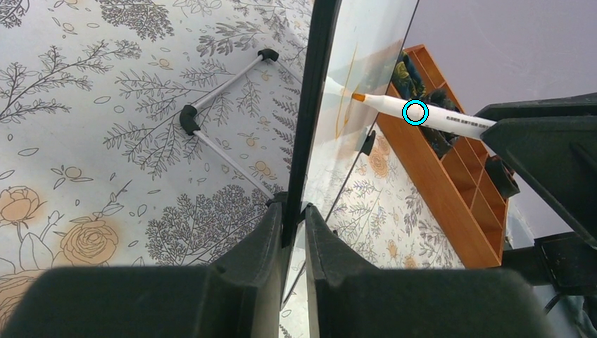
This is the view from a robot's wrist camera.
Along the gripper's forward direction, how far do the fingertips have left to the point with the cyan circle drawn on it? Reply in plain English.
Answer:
30 mm forward.
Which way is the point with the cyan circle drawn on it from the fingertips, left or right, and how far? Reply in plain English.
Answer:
56 mm to the right, approximately.
